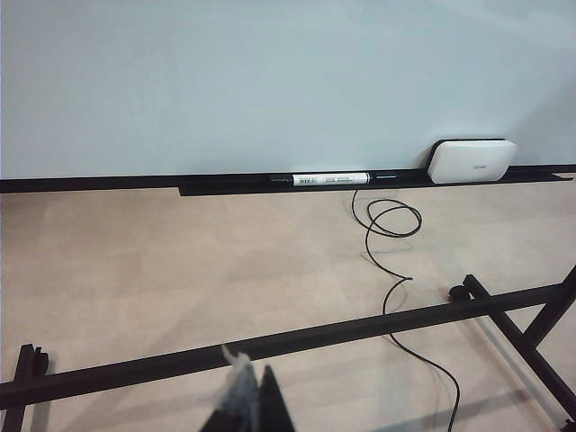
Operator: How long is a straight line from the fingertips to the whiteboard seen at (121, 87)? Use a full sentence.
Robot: Right now, the whiteboard is 38.6 cm from the gripper tips.
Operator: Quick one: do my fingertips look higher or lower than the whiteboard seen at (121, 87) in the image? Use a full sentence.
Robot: The fingertips are lower in the image.
